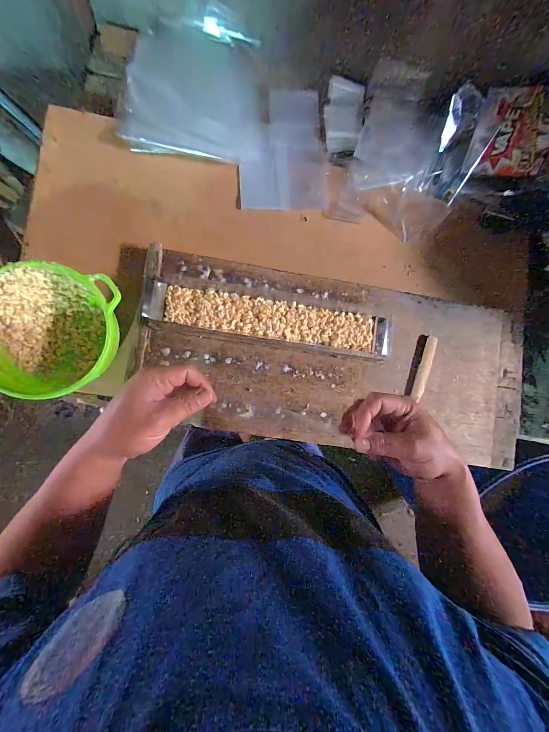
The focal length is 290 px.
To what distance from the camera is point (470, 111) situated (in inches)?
21.13

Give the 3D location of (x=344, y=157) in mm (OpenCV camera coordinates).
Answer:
(147, -438, 598)

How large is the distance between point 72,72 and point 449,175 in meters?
0.784

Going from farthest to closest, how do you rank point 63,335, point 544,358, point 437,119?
point 544,358
point 437,119
point 63,335

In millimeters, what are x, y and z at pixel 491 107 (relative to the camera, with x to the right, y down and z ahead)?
(397, -473, 523)

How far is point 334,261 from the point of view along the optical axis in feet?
1.986

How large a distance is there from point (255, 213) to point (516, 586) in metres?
0.688

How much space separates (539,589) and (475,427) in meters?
1.428

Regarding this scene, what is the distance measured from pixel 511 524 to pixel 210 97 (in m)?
1.980

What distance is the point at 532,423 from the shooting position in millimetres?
632

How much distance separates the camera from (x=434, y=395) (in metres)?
0.560

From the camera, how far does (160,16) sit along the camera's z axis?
0.539m

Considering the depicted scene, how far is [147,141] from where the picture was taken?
1.762ft

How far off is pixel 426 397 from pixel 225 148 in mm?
641

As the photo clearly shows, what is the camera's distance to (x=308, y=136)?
0.595 metres

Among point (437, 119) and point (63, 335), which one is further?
point (437, 119)

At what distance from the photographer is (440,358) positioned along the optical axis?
1.837 feet

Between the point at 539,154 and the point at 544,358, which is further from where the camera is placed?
the point at 544,358

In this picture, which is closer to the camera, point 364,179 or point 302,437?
point 302,437

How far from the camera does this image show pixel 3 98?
789mm

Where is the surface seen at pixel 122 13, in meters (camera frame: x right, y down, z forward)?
(-0.284, -0.656, 0.531)

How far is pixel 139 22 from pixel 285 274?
556mm

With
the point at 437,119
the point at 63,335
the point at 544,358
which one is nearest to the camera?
the point at 63,335
